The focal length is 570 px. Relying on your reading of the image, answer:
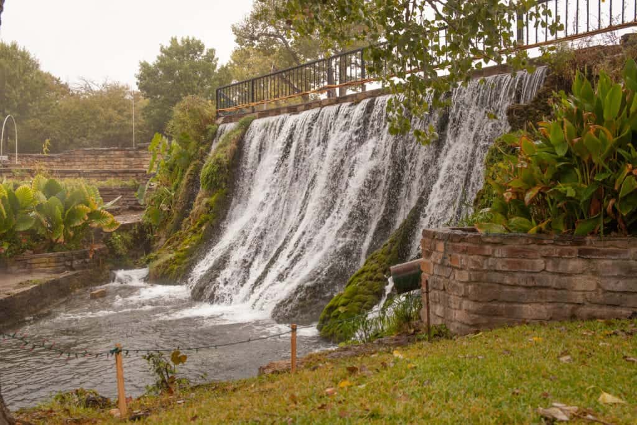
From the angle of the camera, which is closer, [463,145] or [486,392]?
[486,392]

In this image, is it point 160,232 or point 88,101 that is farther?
point 88,101

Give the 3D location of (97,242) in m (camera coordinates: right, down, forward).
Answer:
(-5.85, 0.79, 15.12)

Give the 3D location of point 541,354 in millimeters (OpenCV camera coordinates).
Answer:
(1459, 932, 3732)

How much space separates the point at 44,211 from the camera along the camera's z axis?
13.2m

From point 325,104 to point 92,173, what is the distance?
49.2 ft

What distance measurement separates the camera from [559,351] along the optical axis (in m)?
3.77

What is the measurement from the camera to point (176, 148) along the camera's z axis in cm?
1764

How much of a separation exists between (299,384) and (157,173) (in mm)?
15094

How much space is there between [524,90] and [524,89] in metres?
0.03

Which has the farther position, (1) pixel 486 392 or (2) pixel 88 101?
(2) pixel 88 101

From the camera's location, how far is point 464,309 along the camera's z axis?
4891mm

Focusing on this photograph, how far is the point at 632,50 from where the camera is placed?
747 centimetres

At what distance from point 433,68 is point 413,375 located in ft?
7.74

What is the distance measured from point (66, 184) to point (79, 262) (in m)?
2.64

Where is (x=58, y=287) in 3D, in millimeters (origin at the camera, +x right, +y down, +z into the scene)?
(-5407, 1554, 11875)

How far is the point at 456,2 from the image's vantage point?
4387 millimetres

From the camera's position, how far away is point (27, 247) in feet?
42.9

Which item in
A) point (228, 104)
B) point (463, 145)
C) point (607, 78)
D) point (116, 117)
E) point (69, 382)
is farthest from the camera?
point (116, 117)

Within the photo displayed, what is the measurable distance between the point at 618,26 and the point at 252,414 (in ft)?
27.9

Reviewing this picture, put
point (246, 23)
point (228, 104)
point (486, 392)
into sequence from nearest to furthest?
point (486, 392)
point (228, 104)
point (246, 23)

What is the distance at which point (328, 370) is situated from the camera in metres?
4.45

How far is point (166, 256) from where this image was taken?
1383 cm
